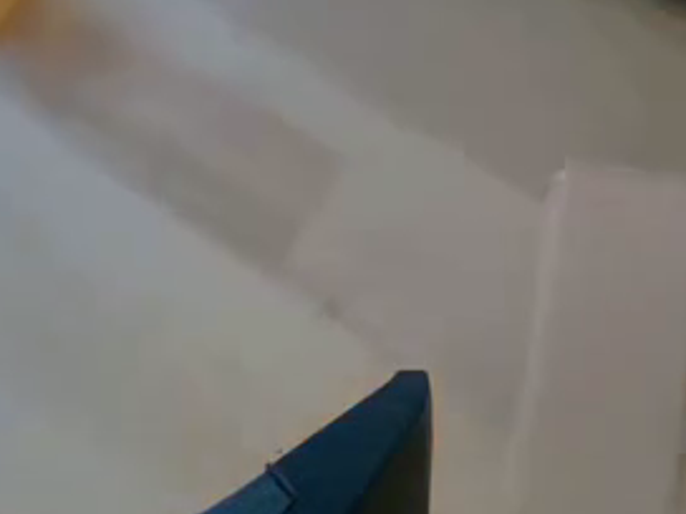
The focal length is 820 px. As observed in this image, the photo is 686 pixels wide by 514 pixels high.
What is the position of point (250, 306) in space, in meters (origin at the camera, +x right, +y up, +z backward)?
(-0.022, -0.012, -0.210)

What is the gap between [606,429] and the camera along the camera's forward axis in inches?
5.99

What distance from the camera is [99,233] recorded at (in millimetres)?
231

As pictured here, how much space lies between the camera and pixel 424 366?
19.0 cm

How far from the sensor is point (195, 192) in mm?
220

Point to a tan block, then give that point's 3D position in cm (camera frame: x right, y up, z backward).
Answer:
[611, 354], at (5.2, -1.9, -15.3)

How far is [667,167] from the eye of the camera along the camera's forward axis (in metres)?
0.172

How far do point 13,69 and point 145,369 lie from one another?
9.4cm

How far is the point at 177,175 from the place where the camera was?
0.731 ft

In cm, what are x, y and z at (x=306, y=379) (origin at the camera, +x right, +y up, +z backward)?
(-0.8, -3.0, -20.2)

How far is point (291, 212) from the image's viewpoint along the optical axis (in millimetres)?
208

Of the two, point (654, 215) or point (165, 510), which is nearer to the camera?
point (654, 215)

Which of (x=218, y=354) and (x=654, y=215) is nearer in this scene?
(x=654, y=215)

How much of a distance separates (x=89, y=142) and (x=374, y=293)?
0.092 metres

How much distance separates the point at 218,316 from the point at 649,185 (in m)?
0.113

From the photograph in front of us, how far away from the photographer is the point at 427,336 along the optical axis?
19.0 centimetres

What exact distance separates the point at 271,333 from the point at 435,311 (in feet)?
0.140

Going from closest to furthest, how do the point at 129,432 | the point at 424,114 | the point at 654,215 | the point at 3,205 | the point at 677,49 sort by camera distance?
the point at 654,215 → the point at 677,49 → the point at 424,114 → the point at 129,432 → the point at 3,205
